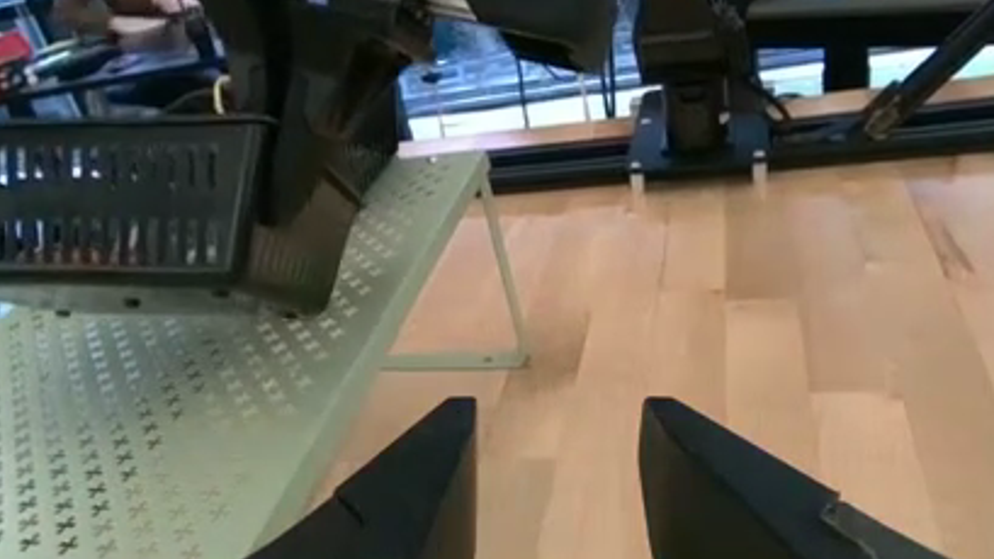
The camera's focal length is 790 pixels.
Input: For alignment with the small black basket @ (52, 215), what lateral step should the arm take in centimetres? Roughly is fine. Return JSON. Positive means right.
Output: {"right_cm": -16}
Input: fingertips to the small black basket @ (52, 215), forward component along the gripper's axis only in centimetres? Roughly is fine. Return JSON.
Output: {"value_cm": 16}
